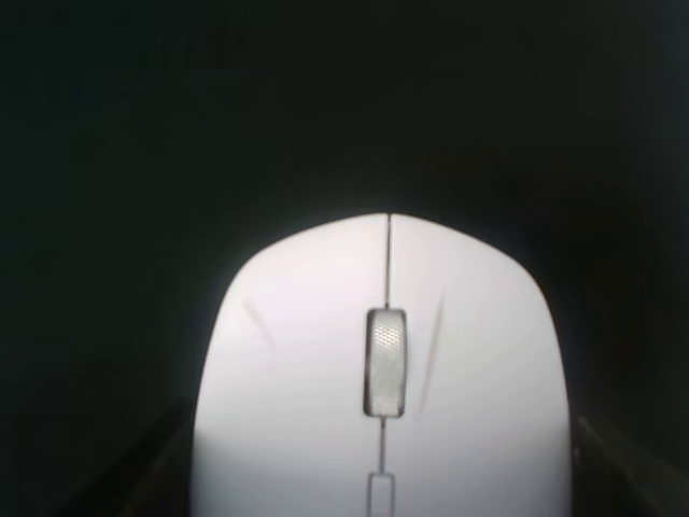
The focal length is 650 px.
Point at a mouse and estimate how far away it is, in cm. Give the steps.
Pixel: (383, 376)
Edges: (205, 365), (561, 365)
Size in the image = 561 − 205 = 356 px
Physical size ≈ 5.9 cm
Depth = focal length × physical size ÷ size in the image = 650 × 5.9 ÷ 356 = 10.8 cm
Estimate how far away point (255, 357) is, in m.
0.107
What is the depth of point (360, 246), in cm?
11.1
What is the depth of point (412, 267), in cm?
11.0
